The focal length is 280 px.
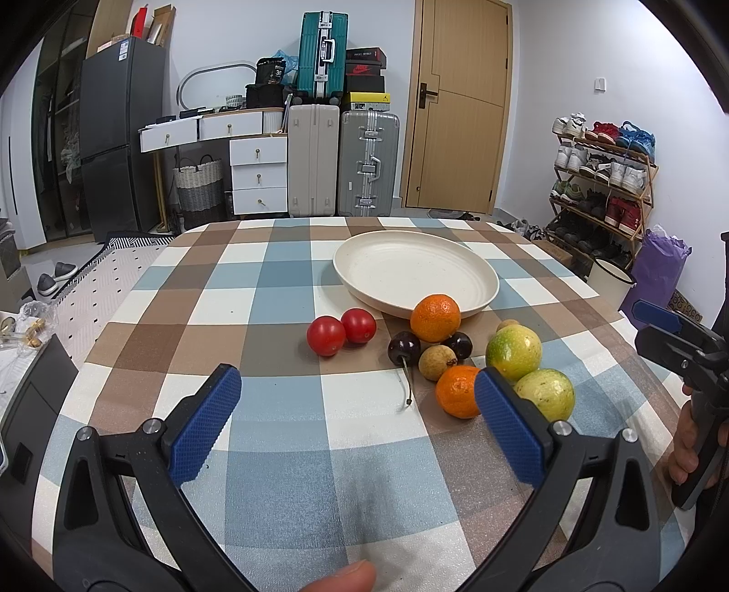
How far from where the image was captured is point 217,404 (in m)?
0.084

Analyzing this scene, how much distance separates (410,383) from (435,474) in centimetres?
10.0

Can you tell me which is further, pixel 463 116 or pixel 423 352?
pixel 463 116

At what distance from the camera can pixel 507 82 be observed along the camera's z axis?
2.017m

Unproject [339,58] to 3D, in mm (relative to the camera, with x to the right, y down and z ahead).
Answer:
(-117, -1508, 1403)

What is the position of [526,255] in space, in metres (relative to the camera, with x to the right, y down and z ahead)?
(0.397, -0.074, 0.574)

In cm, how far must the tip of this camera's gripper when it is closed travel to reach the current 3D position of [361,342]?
16.9

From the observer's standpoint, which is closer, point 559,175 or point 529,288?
point 529,288

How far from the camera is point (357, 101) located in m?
1.653

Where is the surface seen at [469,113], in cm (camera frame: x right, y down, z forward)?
(110.4, -169.8, 221.1)

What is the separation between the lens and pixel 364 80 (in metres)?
1.592

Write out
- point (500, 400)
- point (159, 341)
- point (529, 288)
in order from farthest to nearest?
point (529, 288), point (159, 341), point (500, 400)

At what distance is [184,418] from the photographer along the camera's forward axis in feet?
0.219

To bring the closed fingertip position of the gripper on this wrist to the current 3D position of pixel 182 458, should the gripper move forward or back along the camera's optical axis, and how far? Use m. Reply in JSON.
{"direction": "back", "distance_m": 0.073}

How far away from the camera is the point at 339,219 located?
65.2cm

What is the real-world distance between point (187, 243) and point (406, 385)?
0.508m

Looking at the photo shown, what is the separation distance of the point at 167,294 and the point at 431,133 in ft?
8.619

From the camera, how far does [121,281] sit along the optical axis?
1326 millimetres

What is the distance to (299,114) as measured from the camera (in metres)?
1.580

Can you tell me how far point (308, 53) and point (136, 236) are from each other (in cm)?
195.4

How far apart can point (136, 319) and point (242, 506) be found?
0.291 meters

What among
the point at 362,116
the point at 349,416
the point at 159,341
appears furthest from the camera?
the point at 362,116

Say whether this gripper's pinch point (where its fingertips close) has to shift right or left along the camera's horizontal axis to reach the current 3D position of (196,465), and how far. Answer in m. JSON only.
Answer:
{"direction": "left", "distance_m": 0.049}

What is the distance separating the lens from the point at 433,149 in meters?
2.394

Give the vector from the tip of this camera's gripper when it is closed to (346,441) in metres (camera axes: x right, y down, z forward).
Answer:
(-0.009, 0.092, 0.075)

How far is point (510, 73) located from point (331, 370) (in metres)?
3.290

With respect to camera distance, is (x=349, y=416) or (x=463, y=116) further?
(x=463, y=116)
